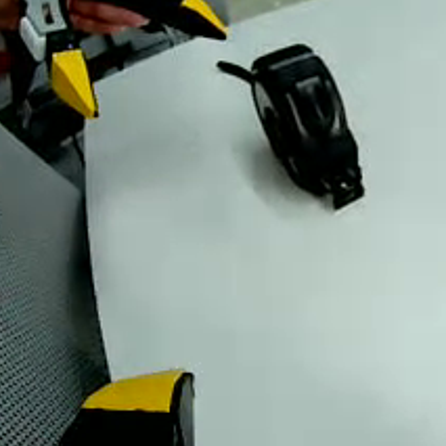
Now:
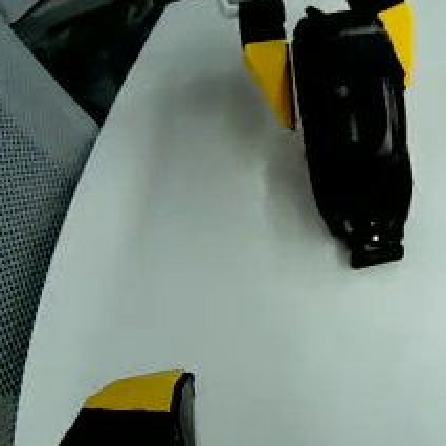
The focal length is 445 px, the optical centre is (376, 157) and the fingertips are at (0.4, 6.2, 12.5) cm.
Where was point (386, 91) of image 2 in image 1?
[329, 88]
